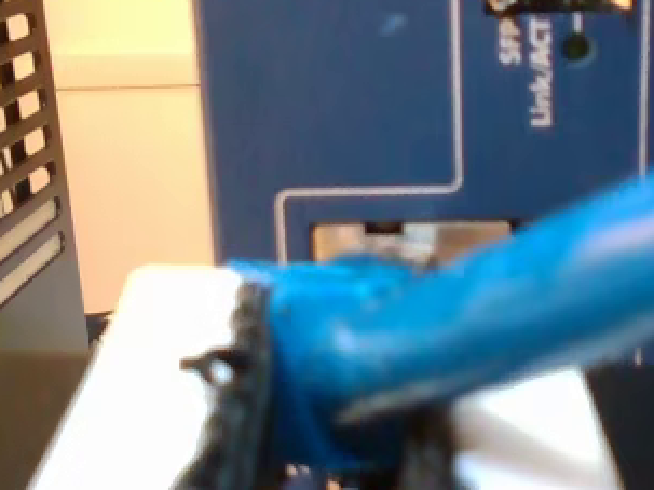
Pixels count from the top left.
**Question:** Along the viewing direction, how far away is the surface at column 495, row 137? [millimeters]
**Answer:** Approximately 117 mm.

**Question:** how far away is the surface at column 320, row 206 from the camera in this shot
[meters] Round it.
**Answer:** Approximately 0.12 m.

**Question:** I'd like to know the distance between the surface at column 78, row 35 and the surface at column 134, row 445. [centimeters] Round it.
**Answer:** Approximately 209 cm.

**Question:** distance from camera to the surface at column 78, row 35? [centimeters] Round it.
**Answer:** Approximately 211 cm.

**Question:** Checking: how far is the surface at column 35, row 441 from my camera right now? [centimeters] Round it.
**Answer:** Approximately 8 cm.

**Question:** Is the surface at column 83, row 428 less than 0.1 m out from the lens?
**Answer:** Yes.

